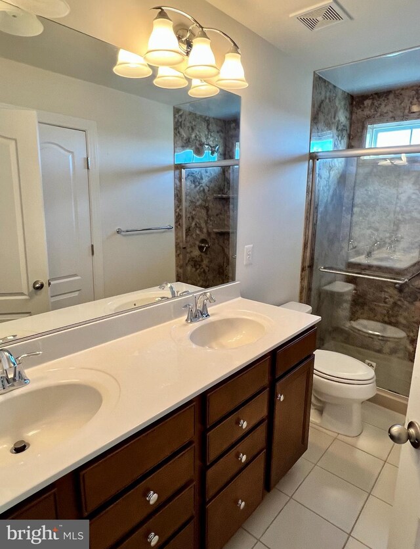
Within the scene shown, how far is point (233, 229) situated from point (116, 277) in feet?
2.67

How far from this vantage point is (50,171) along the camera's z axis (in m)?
1.23

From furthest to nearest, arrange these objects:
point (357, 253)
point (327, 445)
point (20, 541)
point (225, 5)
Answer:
point (357, 253) > point (327, 445) > point (225, 5) > point (20, 541)

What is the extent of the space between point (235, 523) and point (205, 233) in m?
1.35

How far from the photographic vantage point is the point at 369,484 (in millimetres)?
1845

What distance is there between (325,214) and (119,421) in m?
2.44

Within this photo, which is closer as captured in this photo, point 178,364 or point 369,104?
point 178,364

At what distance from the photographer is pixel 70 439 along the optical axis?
0.85m

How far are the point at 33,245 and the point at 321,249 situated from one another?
2279 mm

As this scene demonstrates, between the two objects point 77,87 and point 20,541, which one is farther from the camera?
point 77,87

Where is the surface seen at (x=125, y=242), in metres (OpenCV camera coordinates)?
(-0.37, -0.14, 1.51)

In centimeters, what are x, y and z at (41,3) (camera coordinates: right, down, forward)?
(-55, -88, 112)

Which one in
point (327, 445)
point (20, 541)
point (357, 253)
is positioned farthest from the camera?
point (357, 253)

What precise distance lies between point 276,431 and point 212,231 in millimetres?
1072

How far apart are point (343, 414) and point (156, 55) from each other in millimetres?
2252

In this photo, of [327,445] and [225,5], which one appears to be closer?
[225,5]

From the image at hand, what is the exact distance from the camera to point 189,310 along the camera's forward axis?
1.67m

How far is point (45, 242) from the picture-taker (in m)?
1.26

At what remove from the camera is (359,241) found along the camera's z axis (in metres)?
2.96

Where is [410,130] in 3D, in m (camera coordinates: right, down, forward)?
(1.64, -1.18, 2.81)

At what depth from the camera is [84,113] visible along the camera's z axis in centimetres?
129

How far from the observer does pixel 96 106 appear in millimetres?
1323

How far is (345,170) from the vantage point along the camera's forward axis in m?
2.87
